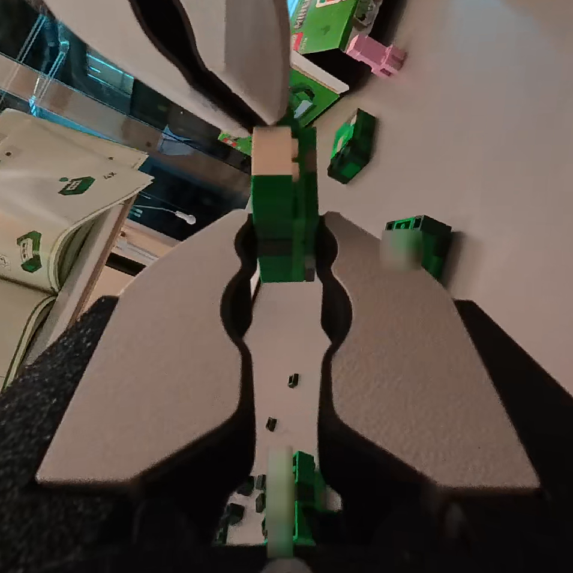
the spot at (350, 333) depth ... 3.4 in
the spot at (357, 473) depth ... 2.9 in
camera-nearest of the spot at (113, 231) and the spot at (84, 30) ... The spot at (84, 30)
